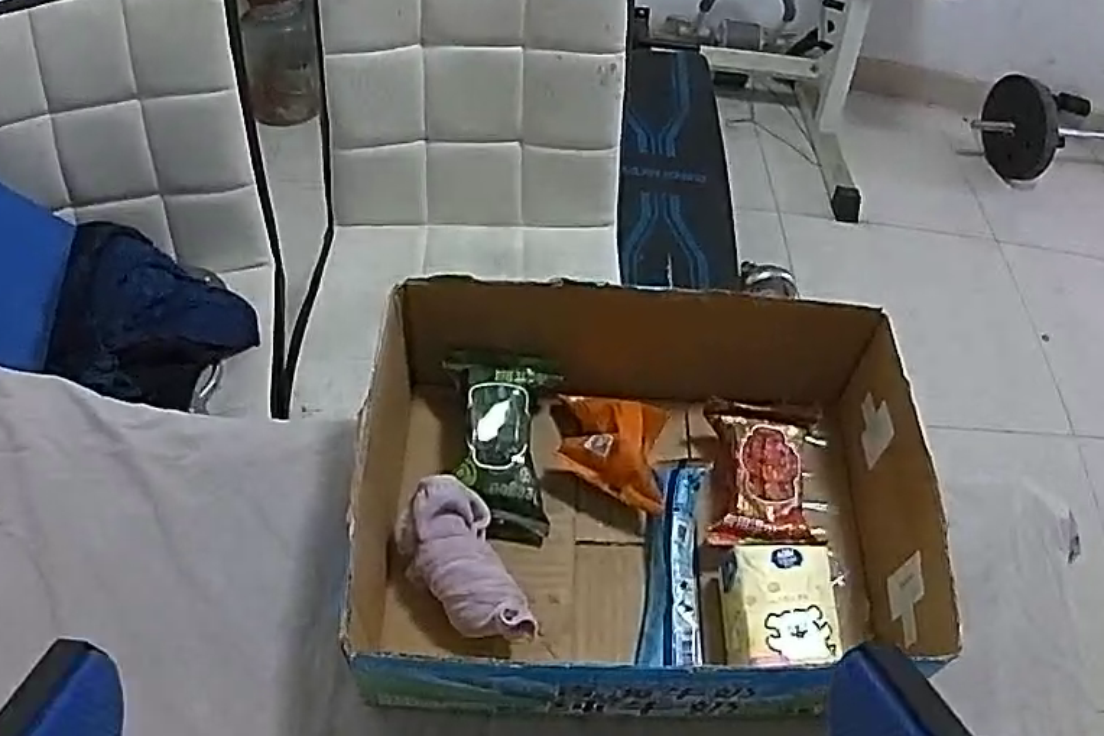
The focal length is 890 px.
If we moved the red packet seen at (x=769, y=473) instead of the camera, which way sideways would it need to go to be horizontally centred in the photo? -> left
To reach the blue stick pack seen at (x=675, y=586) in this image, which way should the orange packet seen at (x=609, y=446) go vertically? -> down
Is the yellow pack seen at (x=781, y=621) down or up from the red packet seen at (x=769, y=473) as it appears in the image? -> down
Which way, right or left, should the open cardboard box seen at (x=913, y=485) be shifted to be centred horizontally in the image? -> left
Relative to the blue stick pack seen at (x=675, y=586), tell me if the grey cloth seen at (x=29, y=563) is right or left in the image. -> left
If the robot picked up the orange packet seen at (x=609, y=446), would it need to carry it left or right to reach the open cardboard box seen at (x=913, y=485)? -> right
